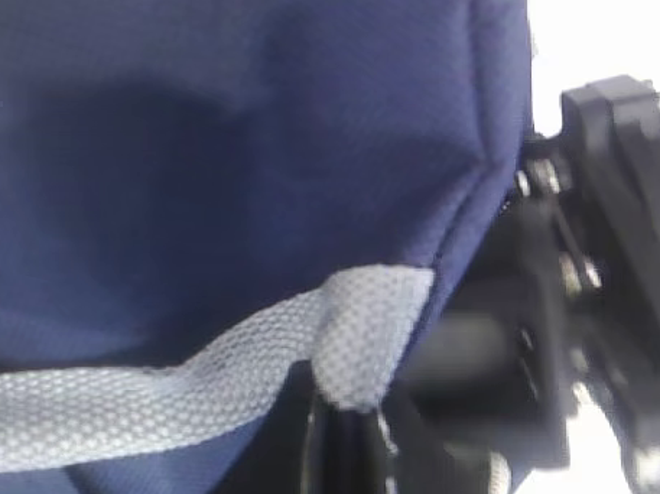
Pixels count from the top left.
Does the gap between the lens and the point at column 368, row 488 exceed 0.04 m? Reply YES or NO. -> YES
